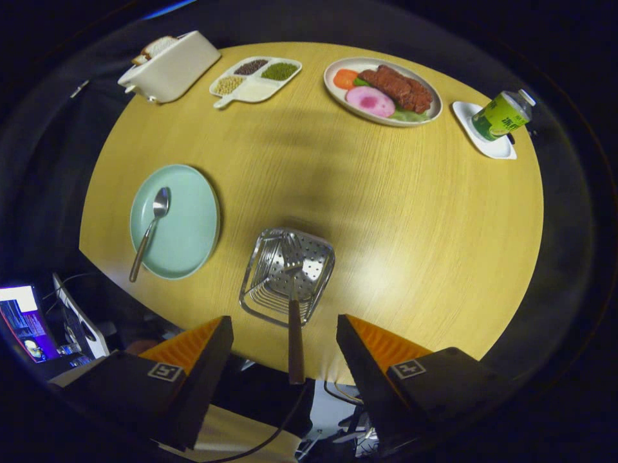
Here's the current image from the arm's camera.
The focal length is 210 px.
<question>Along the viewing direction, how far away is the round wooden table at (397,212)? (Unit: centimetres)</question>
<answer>26.4 centimetres</answer>
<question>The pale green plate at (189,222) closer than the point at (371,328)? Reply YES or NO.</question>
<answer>NO</answer>
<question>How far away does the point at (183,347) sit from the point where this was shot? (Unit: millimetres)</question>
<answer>83 millimetres</answer>
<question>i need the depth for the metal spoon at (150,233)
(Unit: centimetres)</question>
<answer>29.5 centimetres</answer>
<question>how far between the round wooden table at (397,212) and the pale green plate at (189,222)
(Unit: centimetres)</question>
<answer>30.3 centimetres</answer>
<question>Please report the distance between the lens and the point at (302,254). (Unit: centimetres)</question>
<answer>25.9 centimetres</answer>
